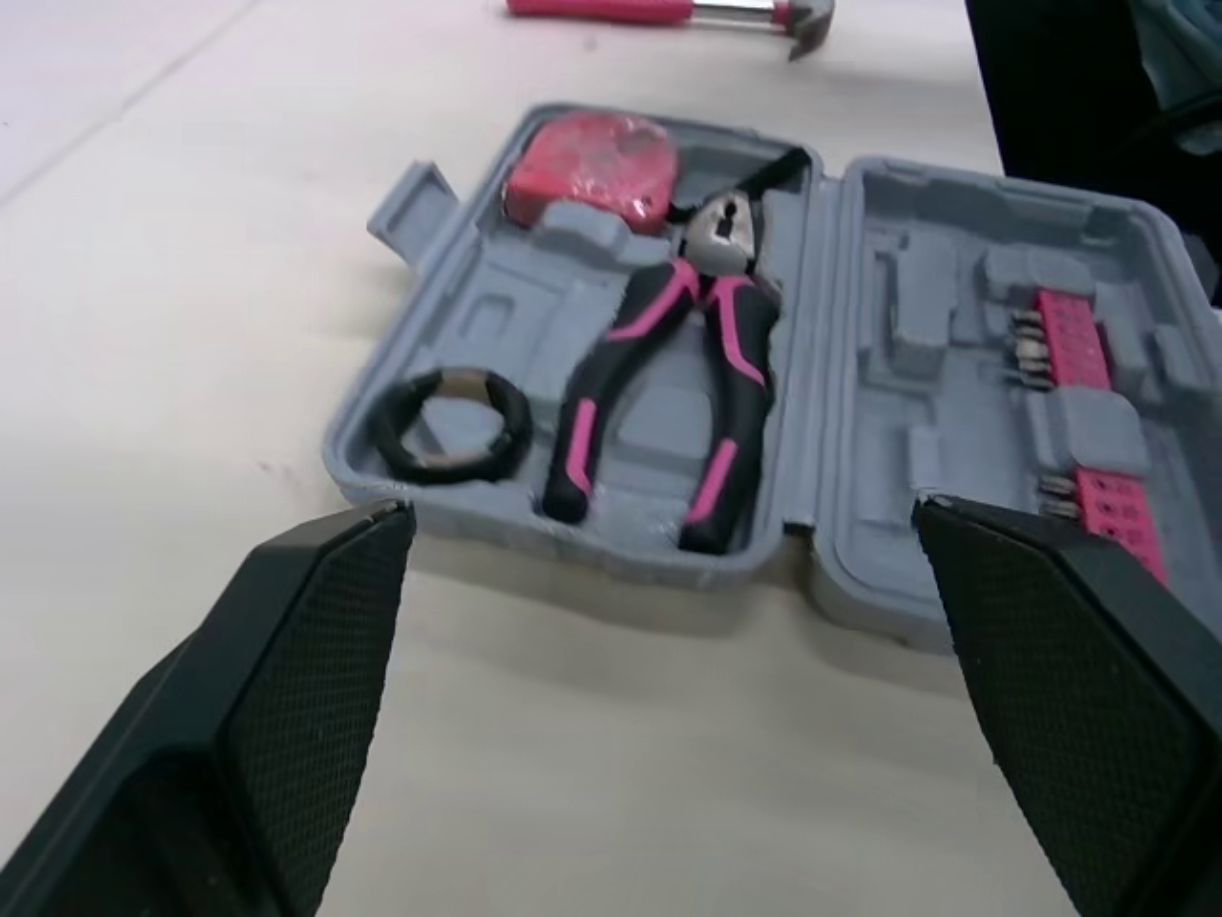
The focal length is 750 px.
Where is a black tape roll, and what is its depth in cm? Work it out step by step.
Pixel: (485, 463)
Opposite edges: (371, 426), (531, 426)
Size in the image = 531 − 371 = 160 px
Physical size ≈ 4.4 cm
Depth = focal length × physical size / size in the image = 750 × 4.4 / 160 = 20.6 cm
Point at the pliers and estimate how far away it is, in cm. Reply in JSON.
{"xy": [711, 277], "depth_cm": 24.9}
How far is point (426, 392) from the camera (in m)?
0.218
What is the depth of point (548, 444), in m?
0.213
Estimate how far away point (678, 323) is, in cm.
24.1
